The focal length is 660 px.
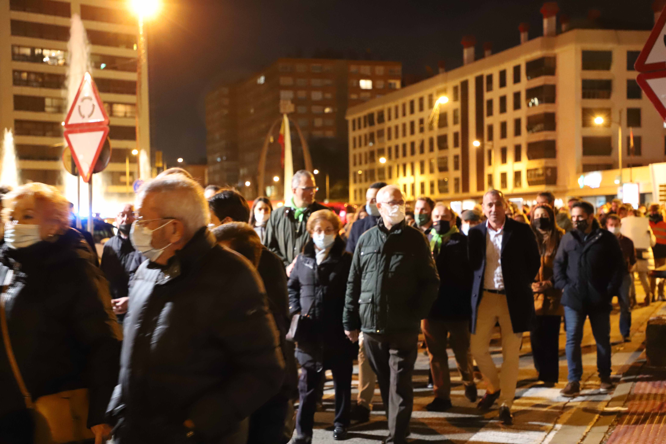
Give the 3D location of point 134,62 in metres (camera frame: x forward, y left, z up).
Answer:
(77.50, 23.17, 18.61)

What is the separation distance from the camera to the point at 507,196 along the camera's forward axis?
227 feet

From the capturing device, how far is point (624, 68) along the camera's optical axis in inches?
2462

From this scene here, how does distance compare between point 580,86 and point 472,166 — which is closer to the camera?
point 580,86

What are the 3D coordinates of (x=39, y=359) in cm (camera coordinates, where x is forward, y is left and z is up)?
(299, 132, -62)

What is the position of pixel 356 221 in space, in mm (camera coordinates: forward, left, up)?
(8258, -292, 9)

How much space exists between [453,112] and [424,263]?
2934 inches

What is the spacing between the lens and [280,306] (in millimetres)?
4078

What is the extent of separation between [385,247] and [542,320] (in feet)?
10.6

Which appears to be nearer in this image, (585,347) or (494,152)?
(585,347)

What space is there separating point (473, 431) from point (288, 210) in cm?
299

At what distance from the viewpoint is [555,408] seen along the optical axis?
6.74 metres

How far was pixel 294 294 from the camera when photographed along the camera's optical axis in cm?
612

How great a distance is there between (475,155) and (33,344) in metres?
73.5

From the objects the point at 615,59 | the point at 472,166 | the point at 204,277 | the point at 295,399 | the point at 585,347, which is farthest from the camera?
the point at 472,166

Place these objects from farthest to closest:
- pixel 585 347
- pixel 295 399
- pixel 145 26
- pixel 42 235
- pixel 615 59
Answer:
pixel 615 59, pixel 145 26, pixel 585 347, pixel 295 399, pixel 42 235

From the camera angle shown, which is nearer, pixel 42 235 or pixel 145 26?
pixel 42 235

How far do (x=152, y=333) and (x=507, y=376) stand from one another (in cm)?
473

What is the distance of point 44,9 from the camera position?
76.6 meters

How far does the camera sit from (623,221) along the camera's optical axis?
13.3 m

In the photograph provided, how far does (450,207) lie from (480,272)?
2176mm

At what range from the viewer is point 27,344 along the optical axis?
298 centimetres

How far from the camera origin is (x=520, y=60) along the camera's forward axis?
2616 inches
